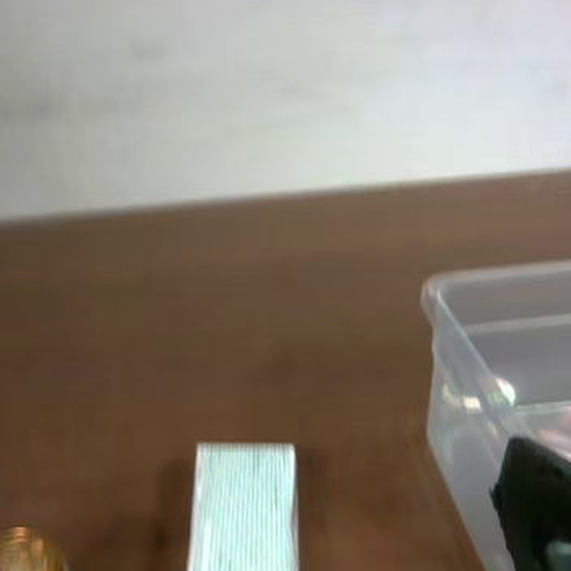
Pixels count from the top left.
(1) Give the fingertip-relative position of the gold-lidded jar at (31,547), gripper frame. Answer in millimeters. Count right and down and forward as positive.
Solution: [-85, +112, +68]
